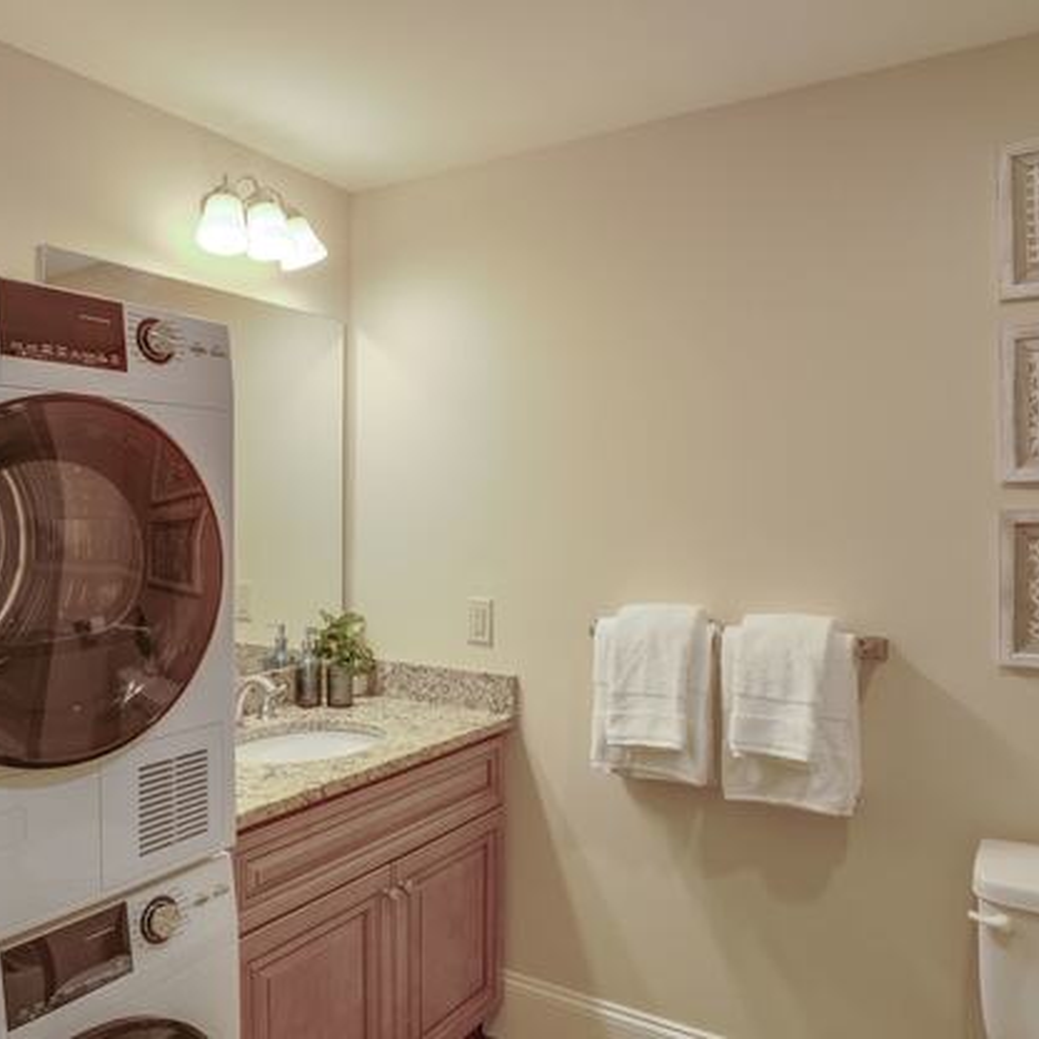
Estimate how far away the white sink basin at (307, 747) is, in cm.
233.2
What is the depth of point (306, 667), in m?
2.520
